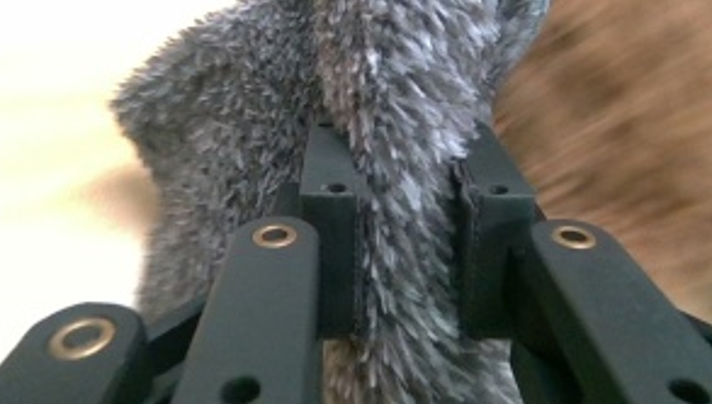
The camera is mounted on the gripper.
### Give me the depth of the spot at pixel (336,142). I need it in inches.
3.8 inches

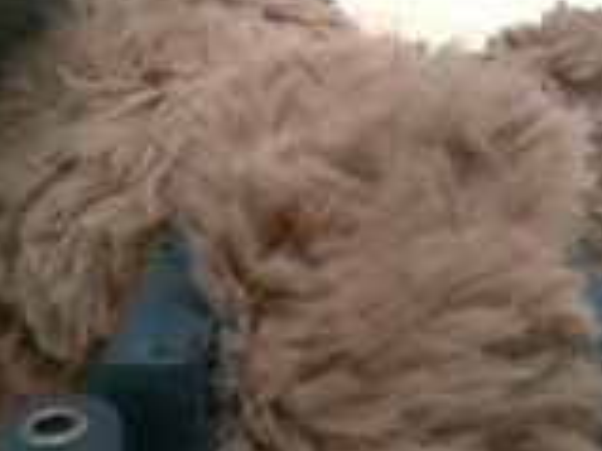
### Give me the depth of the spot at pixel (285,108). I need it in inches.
3.6 inches

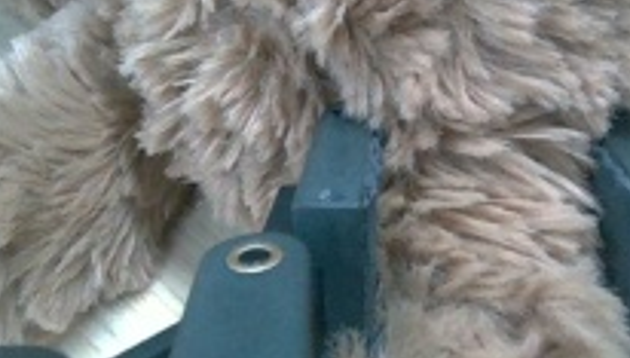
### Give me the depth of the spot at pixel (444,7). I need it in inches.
3.0 inches

